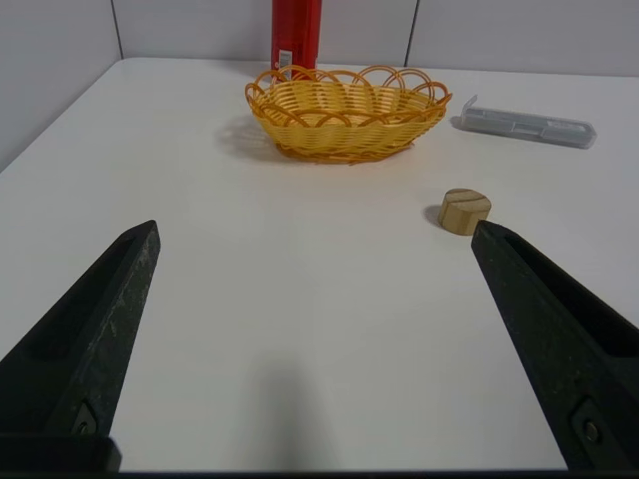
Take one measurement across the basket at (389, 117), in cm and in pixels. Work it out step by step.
Real size ~ 16.3 cm
Opposite edges: (253, 113), (444, 115)
Size in pixels = sqrt((444 - 253)**2 + (115 - 113)**2) = 191 px
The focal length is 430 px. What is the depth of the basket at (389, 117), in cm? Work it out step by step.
Distance = focal length * real size / size in pixels = 430 * 16.3 / 191 = 36.7 cm
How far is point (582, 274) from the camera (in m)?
0.276
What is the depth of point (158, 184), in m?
0.347
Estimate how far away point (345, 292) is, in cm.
25.9
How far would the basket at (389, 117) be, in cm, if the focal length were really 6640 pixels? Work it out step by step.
Distance = focal length * real size / size in pixels = 6640 * 16.3 / 191 = 566.7 cm
